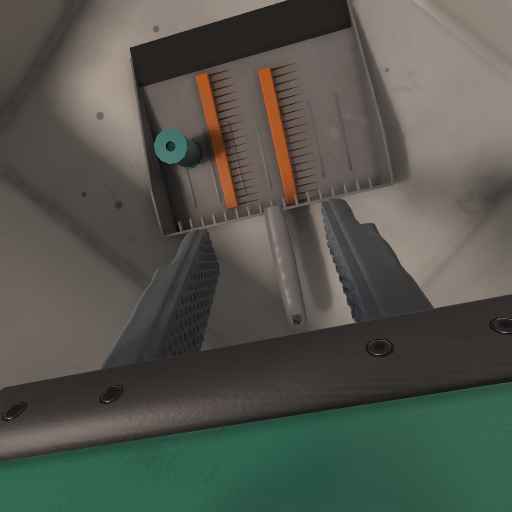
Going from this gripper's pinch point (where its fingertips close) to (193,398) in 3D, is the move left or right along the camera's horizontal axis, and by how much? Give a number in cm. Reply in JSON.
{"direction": "left", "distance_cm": 1.7}

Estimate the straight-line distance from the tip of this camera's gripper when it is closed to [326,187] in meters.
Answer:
0.263

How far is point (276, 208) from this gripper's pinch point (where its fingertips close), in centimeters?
20.8

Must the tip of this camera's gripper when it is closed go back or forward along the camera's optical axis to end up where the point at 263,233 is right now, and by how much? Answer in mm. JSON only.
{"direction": "forward", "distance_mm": 261}

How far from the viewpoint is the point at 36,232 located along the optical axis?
0.414m

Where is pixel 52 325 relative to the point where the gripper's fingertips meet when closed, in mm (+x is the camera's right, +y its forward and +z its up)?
(-174, 132, -66)

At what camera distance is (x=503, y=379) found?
5.5cm

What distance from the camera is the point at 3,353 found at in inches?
10.46

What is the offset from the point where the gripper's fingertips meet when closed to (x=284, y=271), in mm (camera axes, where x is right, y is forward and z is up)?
(23, 205, -25)

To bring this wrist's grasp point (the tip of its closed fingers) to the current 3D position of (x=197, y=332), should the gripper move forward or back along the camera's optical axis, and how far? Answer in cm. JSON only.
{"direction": "back", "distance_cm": 4.7}

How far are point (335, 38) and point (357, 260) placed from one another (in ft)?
1.228

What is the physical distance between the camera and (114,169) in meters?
0.454

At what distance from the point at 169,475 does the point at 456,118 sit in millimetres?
457

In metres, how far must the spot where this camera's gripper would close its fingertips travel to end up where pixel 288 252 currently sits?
0.207

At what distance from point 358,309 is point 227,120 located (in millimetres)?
366

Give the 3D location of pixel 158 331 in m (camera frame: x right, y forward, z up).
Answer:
(-0.028, 0.111, -0.022)

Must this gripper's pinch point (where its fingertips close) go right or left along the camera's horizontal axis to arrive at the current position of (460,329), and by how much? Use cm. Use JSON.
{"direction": "right", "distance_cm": 2.9}

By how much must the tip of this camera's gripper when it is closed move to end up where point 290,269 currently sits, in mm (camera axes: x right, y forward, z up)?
(29, 205, -23)

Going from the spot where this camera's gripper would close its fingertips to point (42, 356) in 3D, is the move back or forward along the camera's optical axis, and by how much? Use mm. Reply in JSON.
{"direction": "forward", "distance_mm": 100}

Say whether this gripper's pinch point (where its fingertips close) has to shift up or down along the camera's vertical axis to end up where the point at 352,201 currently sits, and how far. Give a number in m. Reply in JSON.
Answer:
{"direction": "up", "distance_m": 0.052}
